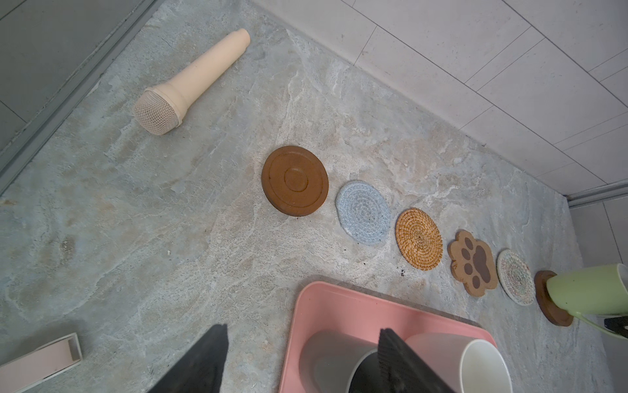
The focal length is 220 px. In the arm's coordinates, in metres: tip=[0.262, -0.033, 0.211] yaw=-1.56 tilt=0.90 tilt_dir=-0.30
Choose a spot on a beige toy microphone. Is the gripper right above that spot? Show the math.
Beige toy microphone: pixel (193, 82)
Going straight down, the gripper lands at: (246, 309)
Offset right in the image ≈ -0.100 m
Offset up in the image ≈ 0.271 m
Image right, in the arm's axes = (cos(yaw), sin(yaw)) = (cos(-1.56), sin(-1.56)) = (0.011, -1.000)
Image up, in the arm's axes = (-sin(yaw), cos(yaw)) = (1.000, 0.011)
Move = offset right × image right + offset up × image up = -0.100 × (0.011, -1.000) + 0.271 × (1.000, 0.011) = (0.270, 0.103) m
New position = tip + move = (0.262, -0.033) + (0.270, 0.103) = (0.532, 0.070) m
Distance to move = √(0.270² + 0.103²) = 0.289 m
Lined up (within 0.02 m)? 0.289 ≥ 0.02, so no
